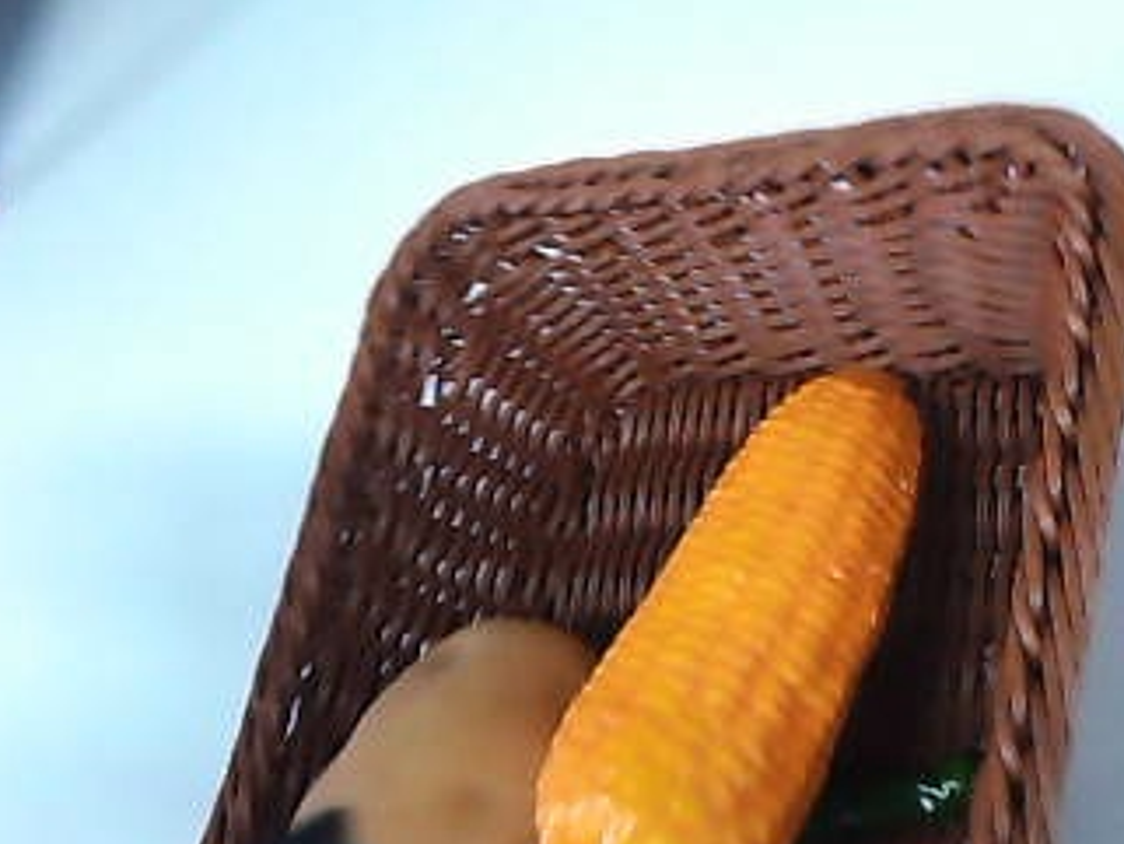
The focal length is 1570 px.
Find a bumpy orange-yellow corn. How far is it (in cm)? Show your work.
Pixel: (684, 775)
Edges: (641, 604), (844, 706)
Size in the image = √((844 − 641)² + (706 − 604)²) = 227 px
True size ≈ 4.4 cm
Distance from the camera = focal length × true size ÷ size in the image = 1570 × 4.4 ÷ 227 = 30.4 cm
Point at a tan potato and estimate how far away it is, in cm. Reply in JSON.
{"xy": [435, 775], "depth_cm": 31.9}
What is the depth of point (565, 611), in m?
0.393
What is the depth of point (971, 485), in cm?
35.3
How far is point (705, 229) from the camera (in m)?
0.361
